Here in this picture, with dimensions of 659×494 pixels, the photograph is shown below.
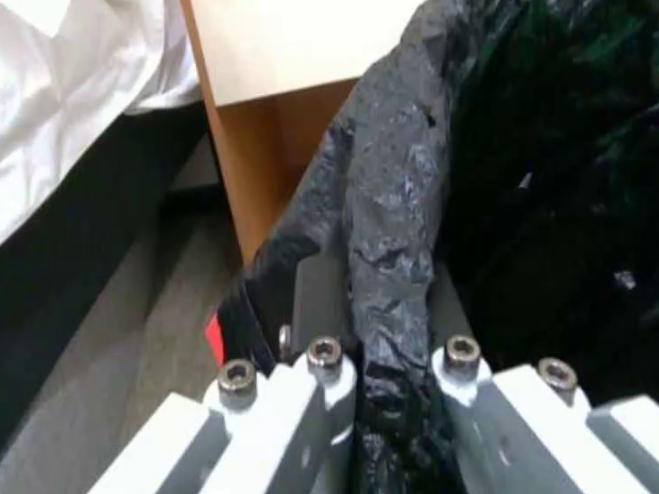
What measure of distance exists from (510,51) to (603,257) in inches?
3.63

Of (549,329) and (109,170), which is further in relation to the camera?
(109,170)

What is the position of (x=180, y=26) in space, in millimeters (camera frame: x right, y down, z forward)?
(-197, -219, 575)

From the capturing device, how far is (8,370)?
342 millimetres

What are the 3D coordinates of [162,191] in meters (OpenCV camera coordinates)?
(-0.239, -0.059, 0.621)

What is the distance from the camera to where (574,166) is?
0.599 ft

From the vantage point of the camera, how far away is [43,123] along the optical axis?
1.076 feet

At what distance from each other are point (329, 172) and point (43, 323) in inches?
13.84

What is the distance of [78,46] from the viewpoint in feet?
1.14

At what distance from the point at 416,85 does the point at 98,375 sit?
0.51m

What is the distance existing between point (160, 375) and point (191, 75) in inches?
12.83

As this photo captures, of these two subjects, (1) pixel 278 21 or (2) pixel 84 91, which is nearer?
(2) pixel 84 91

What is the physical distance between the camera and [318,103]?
0.89m

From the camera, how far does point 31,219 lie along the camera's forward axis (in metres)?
0.36

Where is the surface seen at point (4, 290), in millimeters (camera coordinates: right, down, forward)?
(-255, 26, 336)

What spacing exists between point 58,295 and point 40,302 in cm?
2.4

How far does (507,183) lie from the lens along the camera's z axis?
0.18 m

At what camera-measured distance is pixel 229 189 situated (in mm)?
618

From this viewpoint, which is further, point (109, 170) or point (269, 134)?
point (269, 134)

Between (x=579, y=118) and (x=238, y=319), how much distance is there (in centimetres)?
14.7

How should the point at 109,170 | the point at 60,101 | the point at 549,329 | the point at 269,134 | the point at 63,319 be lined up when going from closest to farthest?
1. the point at 549,329
2. the point at 60,101
3. the point at 63,319
4. the point at 109,170
5. the point at 269,134

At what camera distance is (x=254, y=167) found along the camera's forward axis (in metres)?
0.71

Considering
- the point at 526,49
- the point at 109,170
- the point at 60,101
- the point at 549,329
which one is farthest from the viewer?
the point at 109,170
